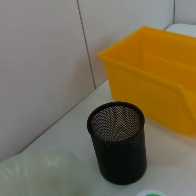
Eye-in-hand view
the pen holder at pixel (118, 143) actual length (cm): 12.7
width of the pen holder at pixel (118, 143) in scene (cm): 7.4
